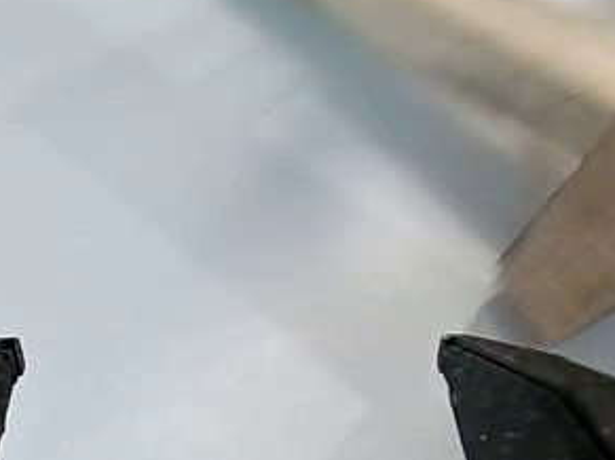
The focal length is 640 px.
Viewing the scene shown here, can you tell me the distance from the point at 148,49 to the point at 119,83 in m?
0.020

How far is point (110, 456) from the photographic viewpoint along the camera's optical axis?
0.125 meters

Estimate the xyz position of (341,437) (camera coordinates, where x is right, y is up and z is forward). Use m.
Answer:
(0.008, -0.046, 0.139)

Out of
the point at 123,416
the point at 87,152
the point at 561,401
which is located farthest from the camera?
the point at 87,152

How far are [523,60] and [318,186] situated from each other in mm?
72

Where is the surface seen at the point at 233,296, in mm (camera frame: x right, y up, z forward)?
(-18, -17, 159)

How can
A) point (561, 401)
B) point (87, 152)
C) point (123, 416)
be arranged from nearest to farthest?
point (561, 401), point (123, 416), point (87, 152)

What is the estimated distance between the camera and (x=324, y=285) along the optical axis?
0.165 m

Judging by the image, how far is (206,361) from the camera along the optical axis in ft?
0.474

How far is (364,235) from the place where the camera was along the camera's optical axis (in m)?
0.179

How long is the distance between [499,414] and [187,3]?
0.659 feet

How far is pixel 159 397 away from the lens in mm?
136

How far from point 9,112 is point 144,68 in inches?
1.85

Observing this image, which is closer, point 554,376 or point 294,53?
point 554,376

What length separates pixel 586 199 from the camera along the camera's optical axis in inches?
6.24

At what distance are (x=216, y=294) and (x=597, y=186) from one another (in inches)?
3.50

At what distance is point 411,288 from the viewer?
0.169m

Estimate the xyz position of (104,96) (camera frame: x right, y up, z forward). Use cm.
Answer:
(-6.4, 4.2, 20.2)

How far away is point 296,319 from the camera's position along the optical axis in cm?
15.7

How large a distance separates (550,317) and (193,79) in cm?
12.8

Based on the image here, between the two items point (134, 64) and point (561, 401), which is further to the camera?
point (134, 64)

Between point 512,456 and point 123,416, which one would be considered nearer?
point 512,456

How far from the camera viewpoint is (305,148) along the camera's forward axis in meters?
0.199
